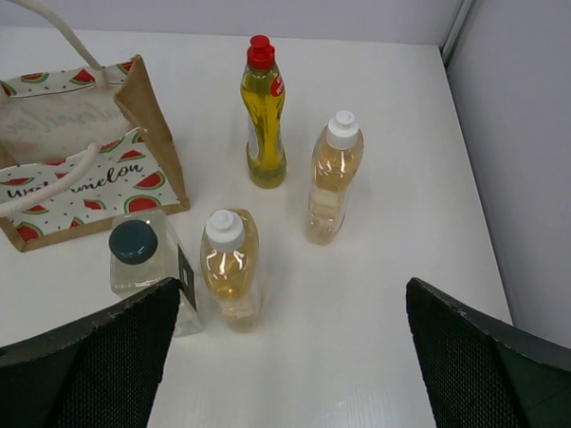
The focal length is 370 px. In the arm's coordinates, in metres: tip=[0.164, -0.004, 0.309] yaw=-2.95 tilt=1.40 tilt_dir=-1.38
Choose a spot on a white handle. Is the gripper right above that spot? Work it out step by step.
White handle: at (6, 209)
Where the gripper would land: (283, 388)
Offset right in the picture: about -0.216 m
Offset up in the picture: about 0.098 m
Picture right, in the arm's axes = (cos(yaw), sin(yaw)) = (cos(-2.95), sin(-2.95)) = (-0.982, -0.190)
Picture up, in the arm's axes = (-sin(yaw), cos(yaw)) = (0.190, -0.982)
Move = offset right * picture right + offset up * picture up = -0.216 * (-0.982, -0.190) + 0.098 * (0.190, -0.982) = (0.231, -0.055) m
New position = tip + move = (0.164, -0.004) + (0.231, -0.055) = (0.395, -0.059) m
Length of the move = sqrt(0.231^2 + (-0.055)^2) = 0.237 m
Lined up (within 0.02 m)? 0.237 >= 0.02, so no
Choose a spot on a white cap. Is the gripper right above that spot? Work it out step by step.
White cap: at (225, 230)
Where the gripper would land: (283, 388)
Offset right in the picture: about -0.050 m
Offset up in the picture: about 0.091 m
Picture right, in the arm's axes = (cos(yaw), sin(yaw)) = (cos(-2.95), sin(-2.95)) = (-0.982, -0.190)
Picture up, in the arm's axes = (-sin(yaw), cos(yaw)) = (0.190, -0.982)
Move = offset right * picture right + offset up * picture up = -0.050 * (-0.982, -0.190) + 0.091 * (0.190, -0.982) = (0.066, -0.080) m
New position = tip + move = (0.164, -0.004) + (0.066, -0.080) = (0.230, -0.084) m
Length of the move = sqrt(0.066^2 + (-0.080)^2) = 0.104 m
Lined up (within 0.02 m)? 0.104 >= 0.02, so no
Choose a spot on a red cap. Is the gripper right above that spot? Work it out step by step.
Red cap: at (260, 52)
Where the gripper would land: (283, 388)
Offset right in the picture: about -0.033 m
Offset up in the picture: about 0.294 m
Picture right, in the arm's axes = (cos(yaw), sin(yaw)) = (cos(-2.95), sin(-2.95)) = (-0.982, -0.190)
Picture up, in the arm's axes = (-sin(yaw), cos(yaw)) = (0.190, -0.982)
Move = offset right * picture right + offset up * picture up = -0.033 * (-0.982, -0.190) + 0.294 * (0.190, -0.982) = (0.088, -0.282) m
New position = tip + move = (0.164, -0.004) + (0.088, -0.282) = (0.252, -0.286) m
Length of the move = sqrt(0.088^2 + (-0.282)^2) = 0.295 m
Lined up (within 0.02 m)? 0.295 >= 0.02, so no
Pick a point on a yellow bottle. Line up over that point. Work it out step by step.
Yellow bottle: at (263, 87)
Where the gripper would land: (283, 388)
Offset right in the picture: about -0.031 m
Offset up in the picture: about 0.282 m
Picture right, in the arm's axes = (cos(yaw), sin(yaw)) = (cos(-2.95), sin(-2.95)) = (-0.982, -0.190)
Picture up, in the arm's axes = (-sin(yaw), cos(yaw)) = (0.190, -0.982)
Move = offset right * picture right + offset up * picture up = -0.031 * (-0.982, -0.190) + 0.282 * (0.190, -0.982) = (0.084, -0.271) m
New position = tip + move = (0.164, -0.004) + (0.084, -0.271) = (0.248, -0.275) m
Length of the move = sqrt(0.084^2 + (-0.271)^2) = 0.284 m
Lined up before moving (within 0.02 m)? 0.284 >= 0.02, so no
